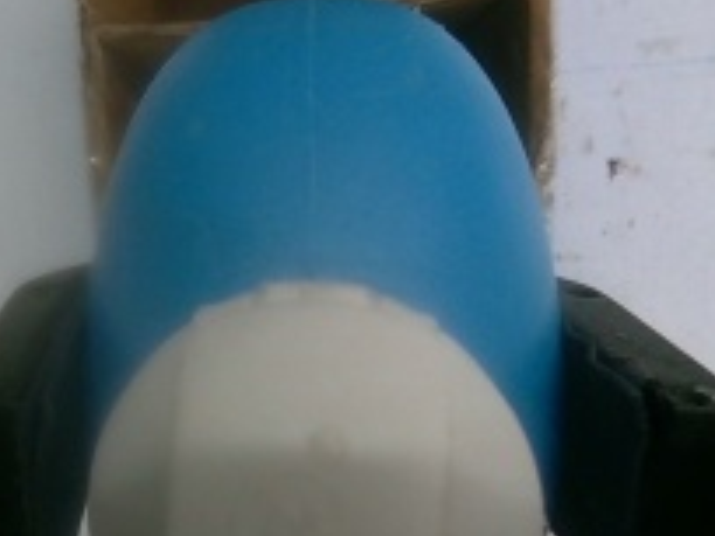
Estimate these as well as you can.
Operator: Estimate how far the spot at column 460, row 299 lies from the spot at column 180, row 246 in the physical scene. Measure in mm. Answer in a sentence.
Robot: Measured point to point, the spot at column 180, row 246 and the spot at column 460, row 299 are 27 mm apart.
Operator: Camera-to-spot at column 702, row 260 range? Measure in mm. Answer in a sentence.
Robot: The range from the camera to the spot at column 702, row 260 is 343 mm.
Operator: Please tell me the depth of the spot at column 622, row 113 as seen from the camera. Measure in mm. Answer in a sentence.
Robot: The spot at column 622, row 113 is at a depth of 335 mm.
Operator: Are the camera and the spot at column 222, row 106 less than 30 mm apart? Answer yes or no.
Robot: No
